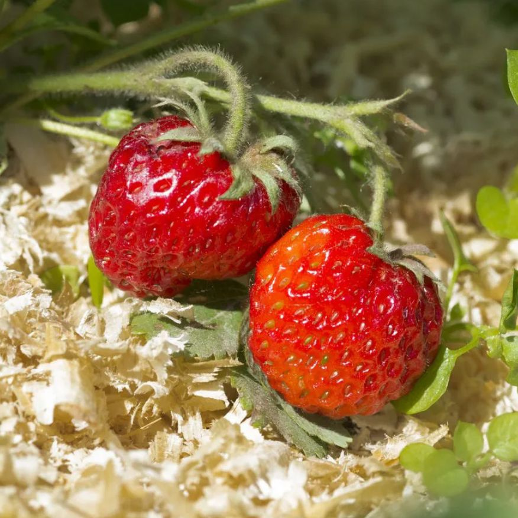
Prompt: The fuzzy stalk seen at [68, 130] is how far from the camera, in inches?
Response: about 8.2 in

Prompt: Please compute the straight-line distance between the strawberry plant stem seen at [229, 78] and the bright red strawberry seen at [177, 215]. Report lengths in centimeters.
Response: about 2.5 cm

